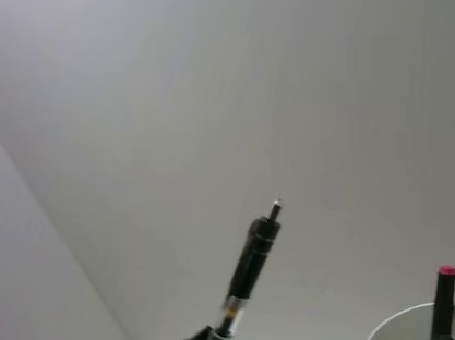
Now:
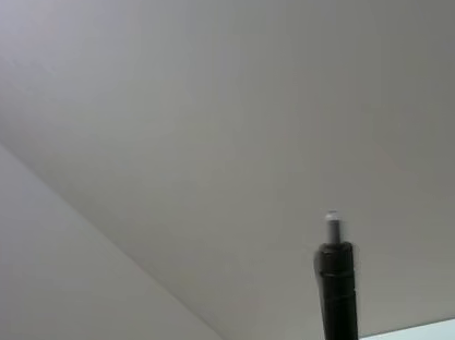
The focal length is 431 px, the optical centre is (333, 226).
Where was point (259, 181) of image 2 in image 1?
[207, 185]
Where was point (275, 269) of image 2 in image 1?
[195, 269]
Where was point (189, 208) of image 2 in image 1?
[133, 191]
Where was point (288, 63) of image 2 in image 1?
[264, 97]
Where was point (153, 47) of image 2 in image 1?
[153, 45]
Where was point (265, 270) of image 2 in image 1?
[186, 268]
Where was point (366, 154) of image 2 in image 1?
[305, 187]
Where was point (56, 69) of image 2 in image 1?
[52, 30]
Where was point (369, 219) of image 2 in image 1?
[292, 243]
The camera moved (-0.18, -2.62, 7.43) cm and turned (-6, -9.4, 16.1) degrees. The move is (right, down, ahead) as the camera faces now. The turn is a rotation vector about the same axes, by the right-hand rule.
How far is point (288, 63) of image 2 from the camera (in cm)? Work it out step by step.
In image 1: (264, 97)
Lens distortion: small
With the camera's turn undone = (264, 97) rotated by (6, 9.4, -16.1) degrees = (293, 65)
Parallax in x = 293 − 288 = 5 px, too small to triangulate
Estimated depth ≈ 38.2 cm
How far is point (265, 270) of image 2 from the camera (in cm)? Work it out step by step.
In image 1: (186, 268)
Lens distortion: small
With the camera's turn undone = (186, 268) rotated by (6, 9.4, -16.1) degrees = (272, 250)
Parallax in y = 250 − 270 = -20 px
Pixels from centre = 250 − 226 = 24 px
Depth = (focal length × move down − pixels from centre × move ahead) ÷ parallax = (431 × (-2.62) − 24 × 7.43) ÷ (-20) = (-1129.22 − 178.32) ÷ (-20) = -1307.54 ÷ (-20) = 65.4 cm
